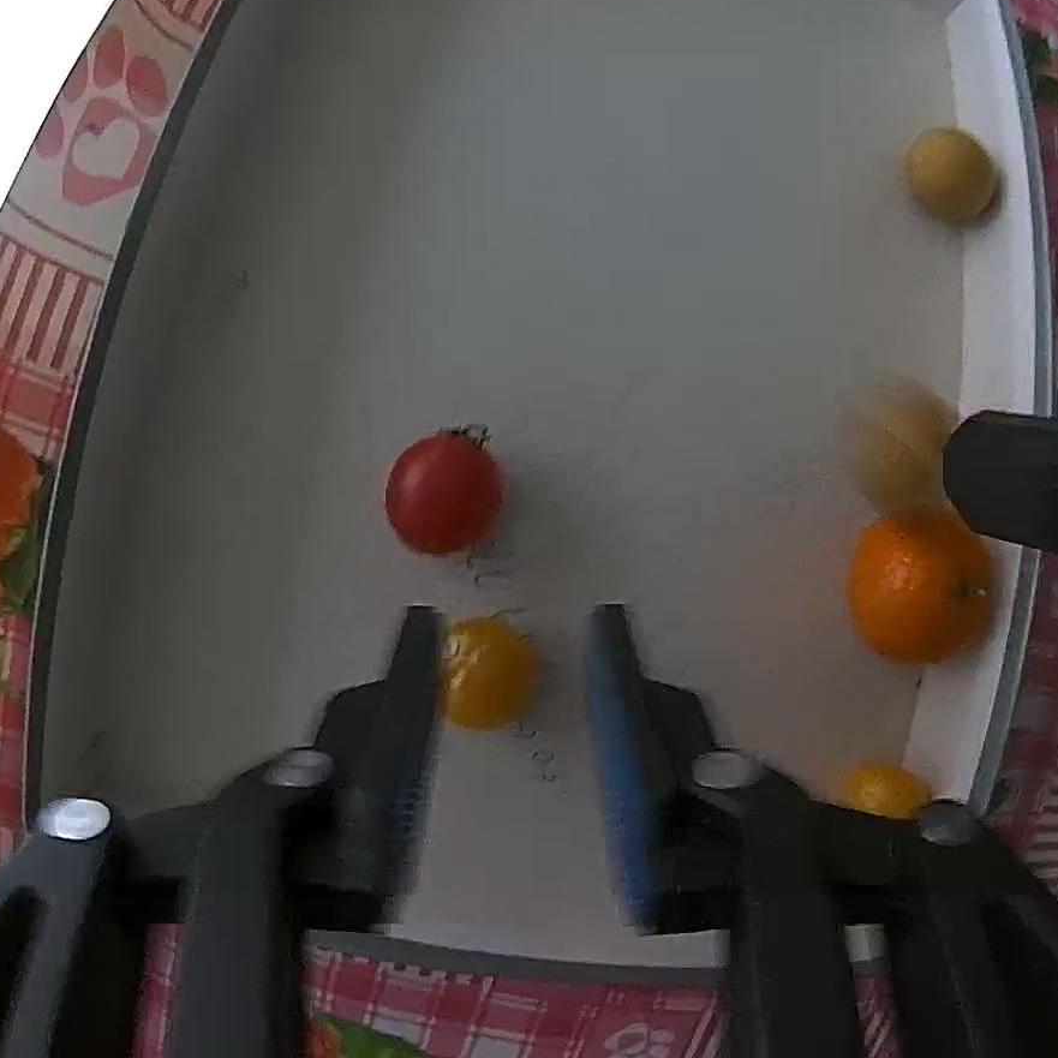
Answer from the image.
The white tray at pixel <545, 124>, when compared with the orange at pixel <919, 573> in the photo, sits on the left.
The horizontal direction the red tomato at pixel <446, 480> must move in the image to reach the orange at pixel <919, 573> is right.
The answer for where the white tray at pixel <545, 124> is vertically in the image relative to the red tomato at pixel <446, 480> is up.
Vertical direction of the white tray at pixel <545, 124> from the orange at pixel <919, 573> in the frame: up
